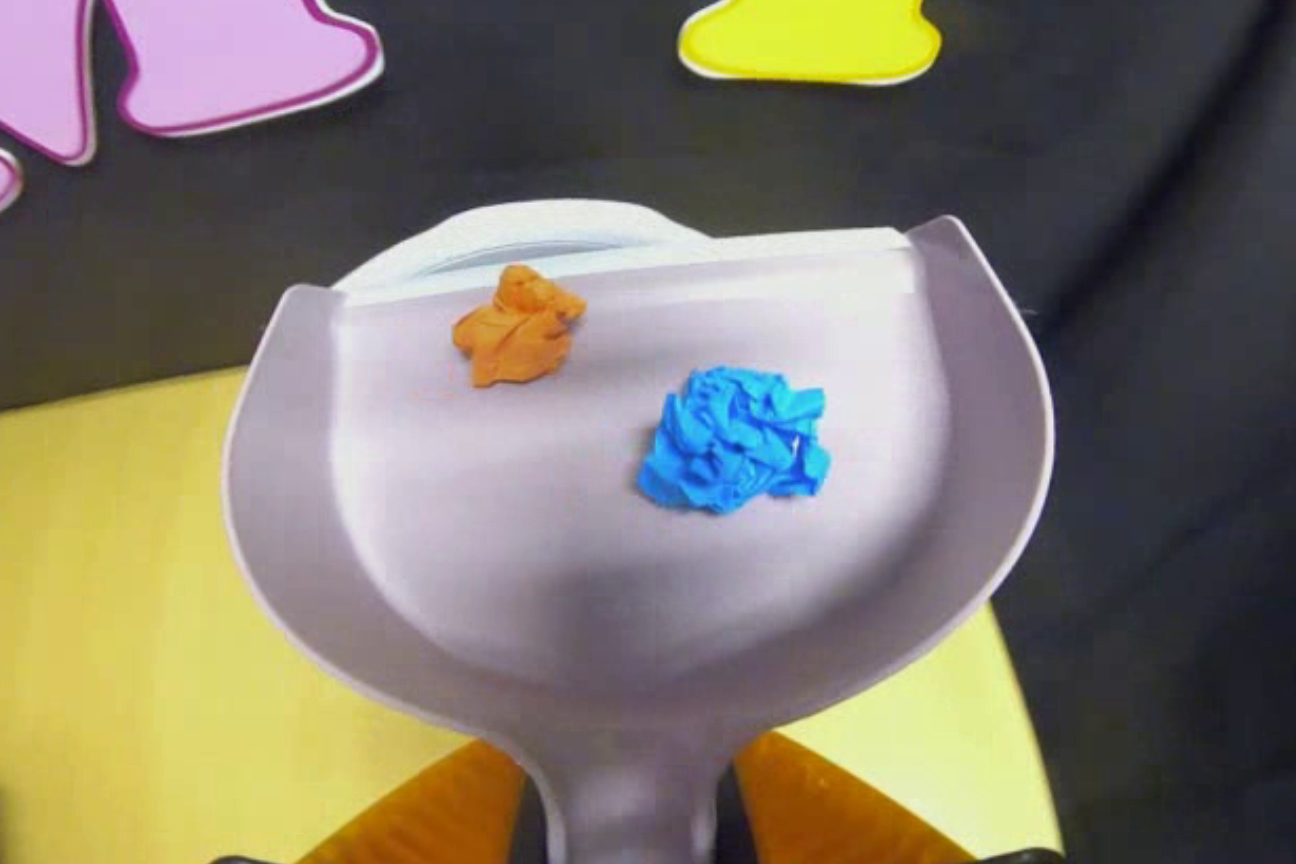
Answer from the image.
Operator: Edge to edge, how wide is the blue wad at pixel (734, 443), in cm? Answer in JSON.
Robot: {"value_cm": 4.5}
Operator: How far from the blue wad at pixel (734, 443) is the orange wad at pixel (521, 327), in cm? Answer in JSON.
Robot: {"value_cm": 7.3}
